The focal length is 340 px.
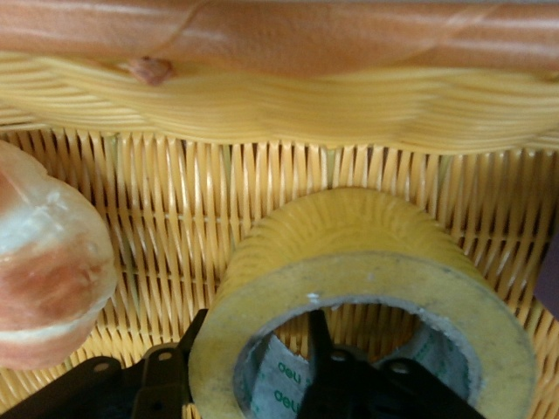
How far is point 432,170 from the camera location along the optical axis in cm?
12.8

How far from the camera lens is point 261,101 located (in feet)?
0.284

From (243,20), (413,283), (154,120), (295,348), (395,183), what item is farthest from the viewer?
(295,348)

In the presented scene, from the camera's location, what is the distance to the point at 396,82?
0.071 metres

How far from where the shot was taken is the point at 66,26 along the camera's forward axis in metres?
0.063

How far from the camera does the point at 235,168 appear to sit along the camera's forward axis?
13.4 cm

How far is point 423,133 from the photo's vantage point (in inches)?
4.13

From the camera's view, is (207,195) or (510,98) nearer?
(510,98)

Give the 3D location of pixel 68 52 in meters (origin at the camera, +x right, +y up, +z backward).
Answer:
(-0.043, 0.032, -0.067)

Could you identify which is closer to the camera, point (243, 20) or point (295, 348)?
point (243, 20)

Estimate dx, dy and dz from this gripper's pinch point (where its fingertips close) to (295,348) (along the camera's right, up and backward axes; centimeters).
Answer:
(1.7, -0.5, -0.3)

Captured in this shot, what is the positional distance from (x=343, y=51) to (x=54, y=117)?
0.105 m

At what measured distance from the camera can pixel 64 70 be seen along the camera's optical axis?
0.248 feet

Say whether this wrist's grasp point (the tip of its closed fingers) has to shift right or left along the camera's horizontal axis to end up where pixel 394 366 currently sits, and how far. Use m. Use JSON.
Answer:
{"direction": "right", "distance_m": 0.047}

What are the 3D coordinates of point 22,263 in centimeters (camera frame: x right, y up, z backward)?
(-8.1, -1.6, -10.4)

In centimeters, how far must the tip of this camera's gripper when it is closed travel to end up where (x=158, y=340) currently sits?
5.4

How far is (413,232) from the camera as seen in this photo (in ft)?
0.341

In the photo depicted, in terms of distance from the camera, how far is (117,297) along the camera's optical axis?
0.163 m

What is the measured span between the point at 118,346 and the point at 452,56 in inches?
7.56

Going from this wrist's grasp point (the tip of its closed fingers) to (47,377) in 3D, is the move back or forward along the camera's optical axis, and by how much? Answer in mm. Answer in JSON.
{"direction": "forward", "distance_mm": 27}

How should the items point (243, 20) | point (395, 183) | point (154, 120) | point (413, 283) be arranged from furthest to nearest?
1. point (395, 183)
2. point (154, 120)
3. point (413, 283)
4. point (243, 20)

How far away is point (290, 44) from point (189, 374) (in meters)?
0.105

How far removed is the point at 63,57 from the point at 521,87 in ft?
0.313

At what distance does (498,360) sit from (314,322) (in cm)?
6.9

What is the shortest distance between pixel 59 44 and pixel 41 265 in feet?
0.237

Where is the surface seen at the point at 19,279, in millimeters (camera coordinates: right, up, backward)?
(-82, -21, -104)
